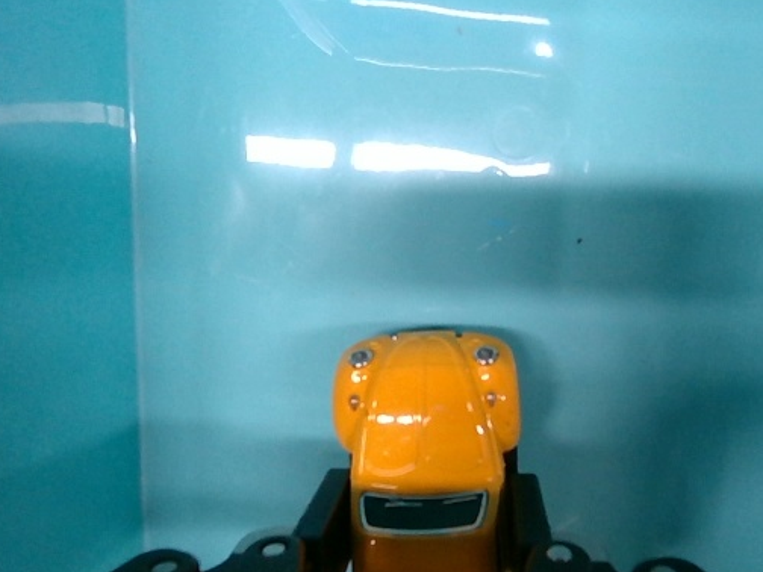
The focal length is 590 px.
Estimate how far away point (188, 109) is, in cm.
16.7
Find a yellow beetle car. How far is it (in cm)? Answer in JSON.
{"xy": [427, 400], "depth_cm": 13.9}
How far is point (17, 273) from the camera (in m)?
0.132
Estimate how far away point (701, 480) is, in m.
0.180
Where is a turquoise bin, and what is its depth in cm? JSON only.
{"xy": [647, 161], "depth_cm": 16.4}
